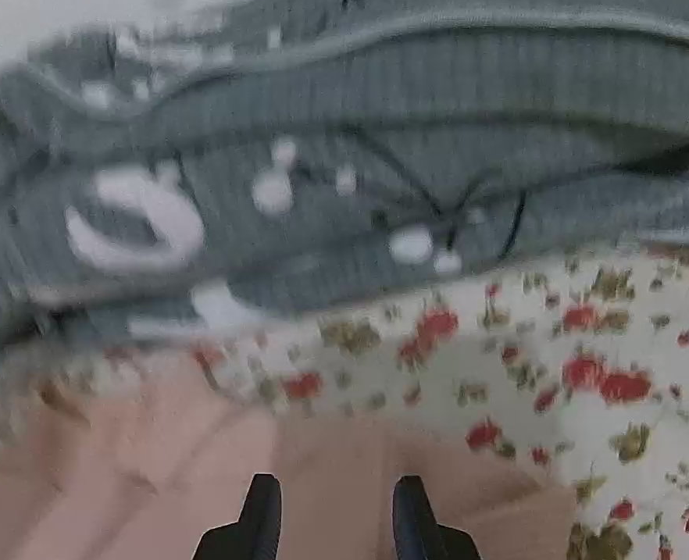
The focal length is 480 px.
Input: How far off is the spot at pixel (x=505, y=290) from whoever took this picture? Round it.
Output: Approx. 24cm
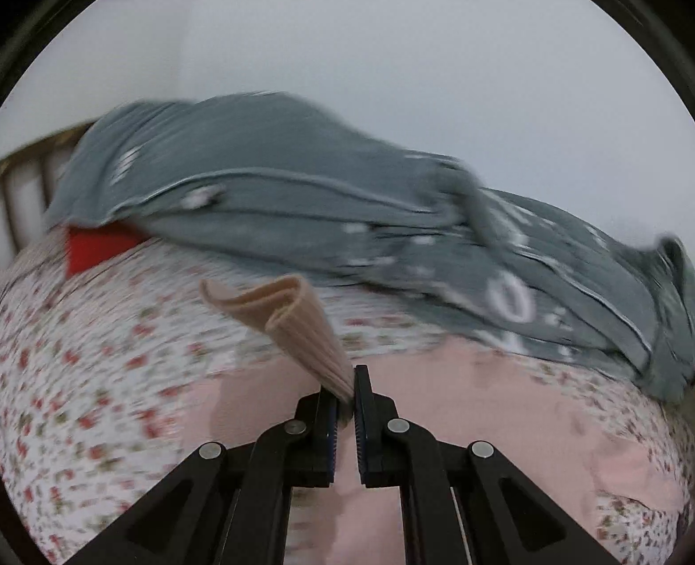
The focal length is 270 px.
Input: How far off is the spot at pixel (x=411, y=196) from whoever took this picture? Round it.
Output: Approx. 44cm
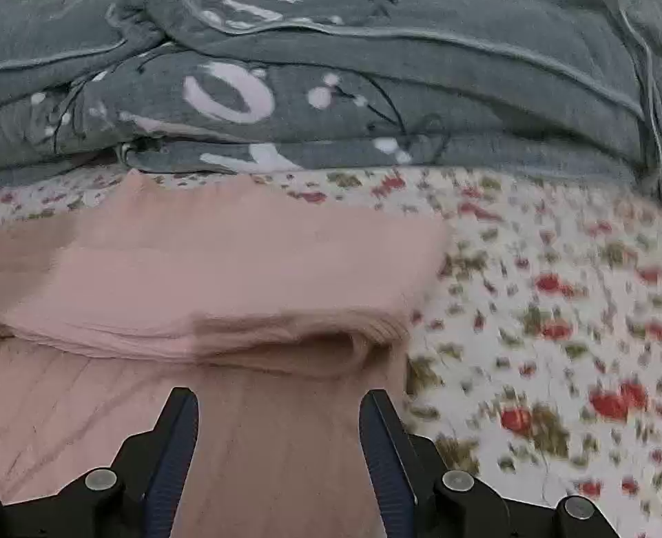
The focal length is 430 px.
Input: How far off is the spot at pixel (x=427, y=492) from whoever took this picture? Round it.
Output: Approx. 7cm
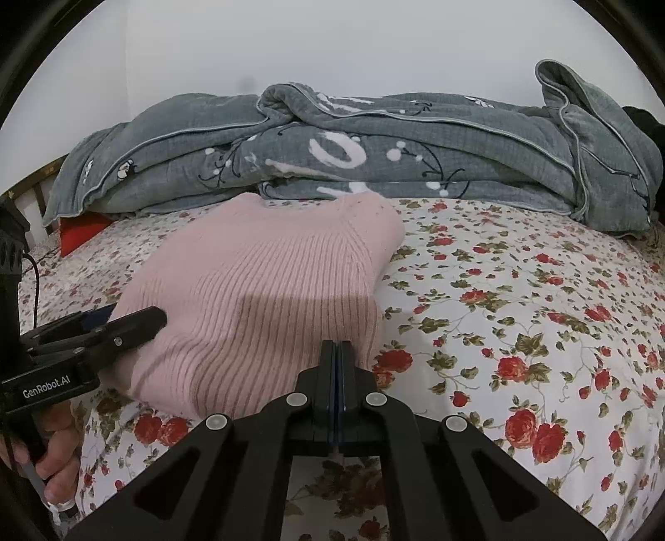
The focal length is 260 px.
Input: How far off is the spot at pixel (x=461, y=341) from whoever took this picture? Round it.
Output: Approx. 14cm
